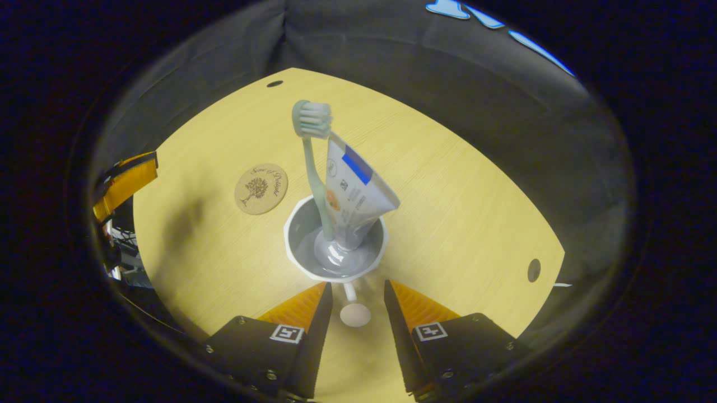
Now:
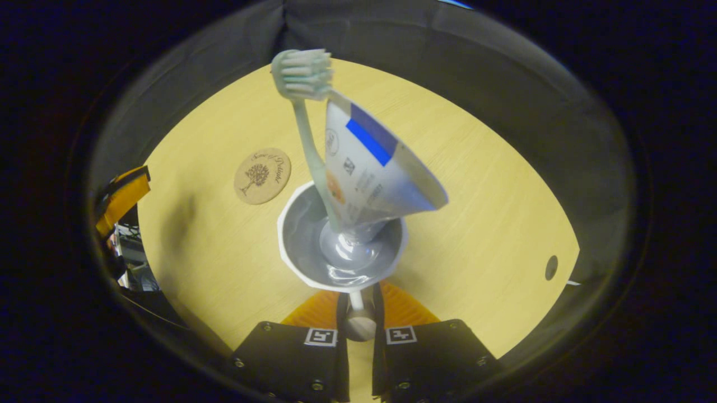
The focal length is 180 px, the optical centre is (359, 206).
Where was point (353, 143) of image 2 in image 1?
[346, 169]
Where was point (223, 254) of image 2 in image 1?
[223, 259]
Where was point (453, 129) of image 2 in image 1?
[435, 146]
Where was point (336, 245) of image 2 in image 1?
[328, 253]
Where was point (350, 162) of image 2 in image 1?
[344, 182]
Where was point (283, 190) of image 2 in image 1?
[281, 202]
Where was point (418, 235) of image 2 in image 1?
[401, 241]
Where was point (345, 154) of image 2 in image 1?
[341, 177]
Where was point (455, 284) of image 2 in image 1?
[437, 285]
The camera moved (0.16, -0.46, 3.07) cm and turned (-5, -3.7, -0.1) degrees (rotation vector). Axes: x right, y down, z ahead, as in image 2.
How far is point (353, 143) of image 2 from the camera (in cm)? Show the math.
In image 1: (346, 169)
Lens distortion: too large to triangulate
Estimated depth: about 5.4 cm
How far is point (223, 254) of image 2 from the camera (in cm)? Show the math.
In image 1: (223, 259)
Lens distortion: too large to triangulate
Estimated depth: about 19.0 cm
